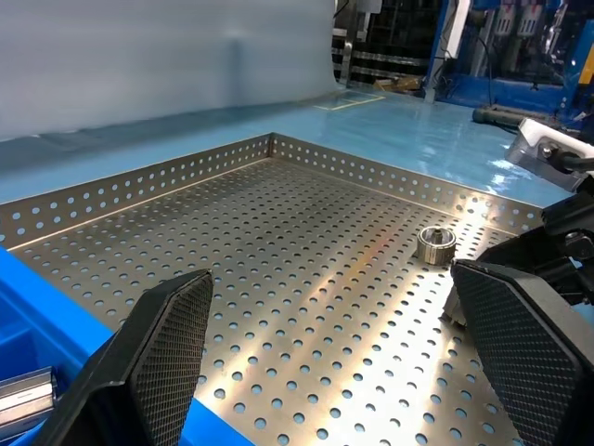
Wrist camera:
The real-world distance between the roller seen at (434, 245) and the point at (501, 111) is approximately 89.7cm.
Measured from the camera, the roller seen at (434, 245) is 33.2cm away.
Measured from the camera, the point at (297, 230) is 37.3cm away.
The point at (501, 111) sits 103.0cm from the camera.
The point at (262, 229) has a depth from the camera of 36.9cm.
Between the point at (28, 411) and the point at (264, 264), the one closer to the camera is the point at (28, 411).
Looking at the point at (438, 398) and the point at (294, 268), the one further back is the point at (294, 268).
